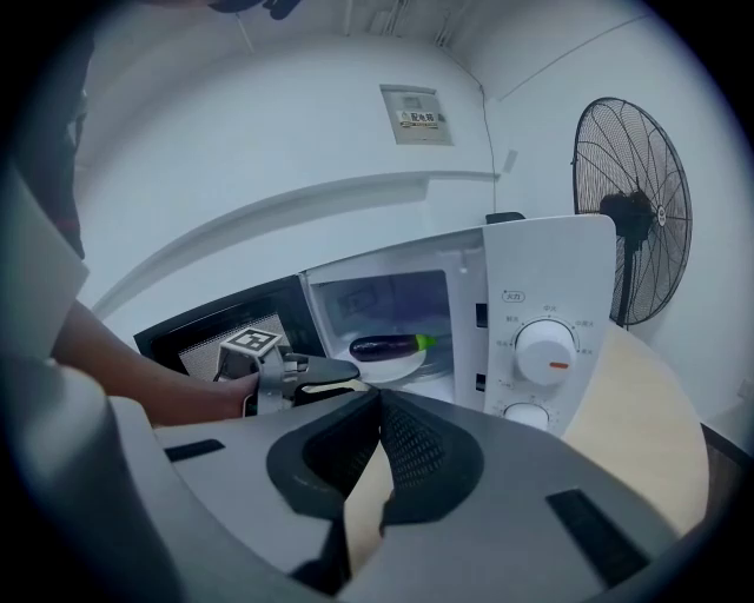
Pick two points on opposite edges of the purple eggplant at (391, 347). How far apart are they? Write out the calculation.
True size ≈ 14.7 cm
Opposite edges: (349, 350), (428, 346)
Apparent size = √((428 - 349)² + (350 - 346)²) = 79 px
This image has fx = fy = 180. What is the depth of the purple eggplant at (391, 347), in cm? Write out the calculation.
Distance = focal length · true size / apparent size = 180 · 14.7 / 79 = 33.5 cm
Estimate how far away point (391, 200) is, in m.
1.128
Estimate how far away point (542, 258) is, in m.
0.080
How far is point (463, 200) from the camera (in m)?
1.141
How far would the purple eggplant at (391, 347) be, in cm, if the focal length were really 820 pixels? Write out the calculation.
Distance = focal length · true size / apparent size = 820 · 14.7 / 79 = 152.6 cm
